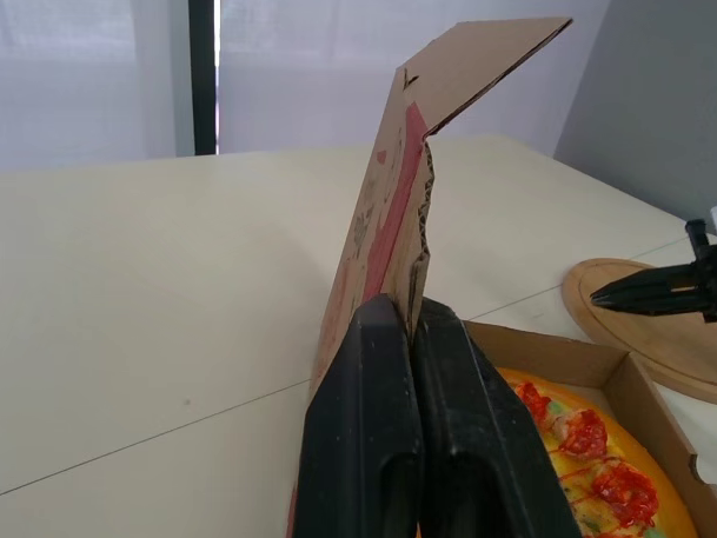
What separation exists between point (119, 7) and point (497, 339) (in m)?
0.686

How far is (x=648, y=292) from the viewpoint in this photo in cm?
34.1

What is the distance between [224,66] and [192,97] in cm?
7.3

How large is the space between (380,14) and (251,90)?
0.856 feet

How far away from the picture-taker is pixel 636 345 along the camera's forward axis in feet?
1.284

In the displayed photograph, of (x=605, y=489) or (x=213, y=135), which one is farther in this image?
(x=213, y=135)

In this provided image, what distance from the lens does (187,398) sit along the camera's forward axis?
295 millimetres

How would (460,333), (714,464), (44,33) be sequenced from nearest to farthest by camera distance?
(460,333) → (714,464) → (44,33)

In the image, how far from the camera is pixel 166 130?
30.05 inches

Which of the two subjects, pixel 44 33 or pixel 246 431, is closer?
pixel 246 431

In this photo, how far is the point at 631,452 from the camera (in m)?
0.257

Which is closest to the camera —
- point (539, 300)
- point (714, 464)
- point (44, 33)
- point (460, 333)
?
point (460, 333)

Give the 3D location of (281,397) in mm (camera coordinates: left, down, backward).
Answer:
(51, 85, -308)

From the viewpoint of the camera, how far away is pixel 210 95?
2.496ft

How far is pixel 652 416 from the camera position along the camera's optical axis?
28.8 cm

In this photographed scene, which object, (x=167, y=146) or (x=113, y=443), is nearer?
(x=113, y=443)

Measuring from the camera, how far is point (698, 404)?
1.191 ft

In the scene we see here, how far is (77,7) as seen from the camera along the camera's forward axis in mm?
623

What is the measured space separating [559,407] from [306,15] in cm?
72.3

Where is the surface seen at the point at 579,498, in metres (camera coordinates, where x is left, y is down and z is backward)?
(-0.112, 0.116, -0.233)

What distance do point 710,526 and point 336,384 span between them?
0.265 meters

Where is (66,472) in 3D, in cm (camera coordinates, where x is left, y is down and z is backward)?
(15.6, 10.9, -24.5)

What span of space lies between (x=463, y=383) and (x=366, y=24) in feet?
2.805
